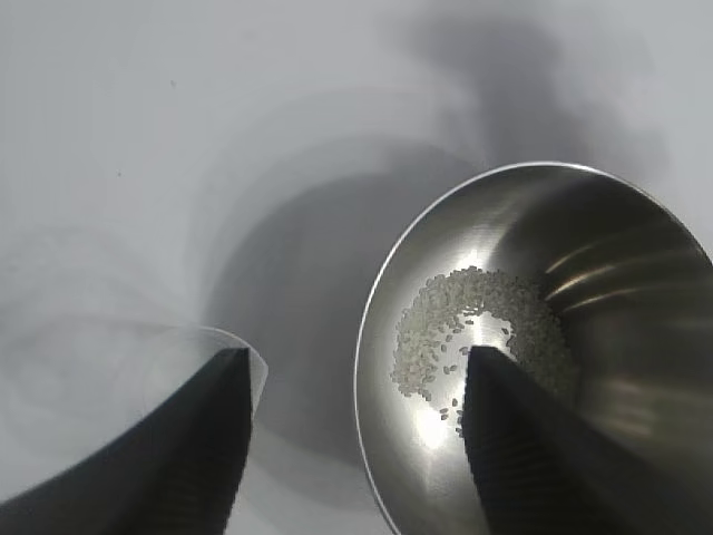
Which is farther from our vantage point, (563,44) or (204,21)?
(563,44)

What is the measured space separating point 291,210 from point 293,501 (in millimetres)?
164

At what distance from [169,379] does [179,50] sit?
0.19m

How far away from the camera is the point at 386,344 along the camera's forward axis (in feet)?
1.12

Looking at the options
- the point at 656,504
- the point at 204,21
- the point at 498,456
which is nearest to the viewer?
the point at 656,504

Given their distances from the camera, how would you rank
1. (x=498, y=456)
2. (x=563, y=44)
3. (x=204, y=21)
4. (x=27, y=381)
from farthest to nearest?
1. (x=563, y=44)
2. (x=204, y=21)
3. (x=27, y=381)
4. (x=498, y=456)

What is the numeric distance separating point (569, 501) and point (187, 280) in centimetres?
28.0

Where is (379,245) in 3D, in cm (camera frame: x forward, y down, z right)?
(35.3, -0.4, 0.9)

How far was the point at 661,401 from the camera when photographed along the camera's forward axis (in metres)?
0.32

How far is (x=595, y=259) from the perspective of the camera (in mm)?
334

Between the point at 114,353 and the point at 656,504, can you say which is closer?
the point at 656,504

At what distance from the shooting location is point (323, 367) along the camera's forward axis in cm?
33.4

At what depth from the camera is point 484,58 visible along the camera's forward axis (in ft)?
1.29

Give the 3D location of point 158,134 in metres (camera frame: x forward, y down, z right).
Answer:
(0.328, -0.067, -0.116)

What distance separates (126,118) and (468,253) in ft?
0.70

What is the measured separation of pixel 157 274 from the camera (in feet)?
1.04

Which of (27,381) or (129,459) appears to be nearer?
(129,459)

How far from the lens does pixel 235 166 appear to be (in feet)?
1.11

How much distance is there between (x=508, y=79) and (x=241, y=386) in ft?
1.11

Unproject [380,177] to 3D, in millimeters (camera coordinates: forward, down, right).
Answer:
(360, -47, 10)

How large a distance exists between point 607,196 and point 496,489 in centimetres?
23.3

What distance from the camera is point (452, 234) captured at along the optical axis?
345mm

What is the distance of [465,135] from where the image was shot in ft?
1.24
